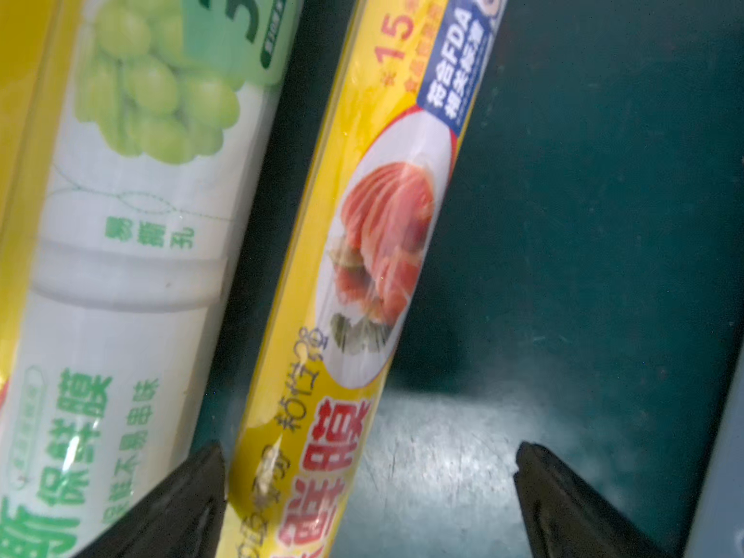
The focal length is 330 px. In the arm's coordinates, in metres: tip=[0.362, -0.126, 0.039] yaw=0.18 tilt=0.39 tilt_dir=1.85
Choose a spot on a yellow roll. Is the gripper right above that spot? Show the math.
Yellow roll: at (368, 279)
Where the gripper would land: (378, 413)
Offset right in the image ≈ -0.001 m
Offset up in the image ≈ 0.052 m
Image right, in the arm's axes = (cos(yaw), sin(yaw)) = (cos(0.18), sin(0.18)) = (0.984, 0.179)
Image up, in the arm's axes = (-sin(yaw), cos(yaw)) = (-0.179, 0.984)
Move = offset right × image right + offset up × image up = -0.001 × (0.984, 0.179) + 0.052 × (-0.179, 0.984) = (-0.010, 0.051) m
Target = tip + move = (0.362, -0.126) + (-0.010, 0.051) = (0.352, -0.075) m
Length of the move = √((-0.010)² + 0.051²) = 0.052 m
Lined up (within 0.02 m)? 0.052 ≥ 0.02, so no
